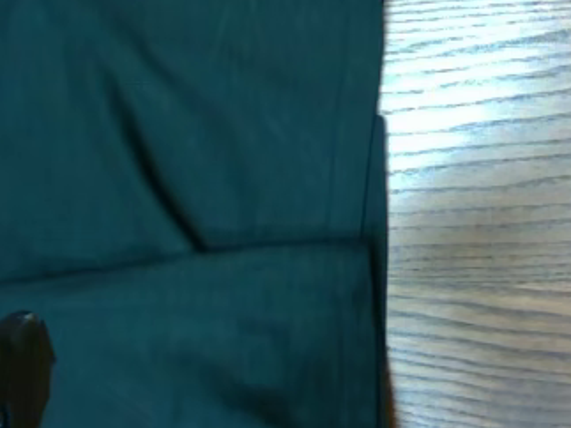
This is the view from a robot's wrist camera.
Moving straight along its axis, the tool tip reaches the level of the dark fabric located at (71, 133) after 22.2 cm.
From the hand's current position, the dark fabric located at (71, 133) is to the left.
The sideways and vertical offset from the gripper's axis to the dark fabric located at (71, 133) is 14.0 cm to the left and 6.3 cm down.
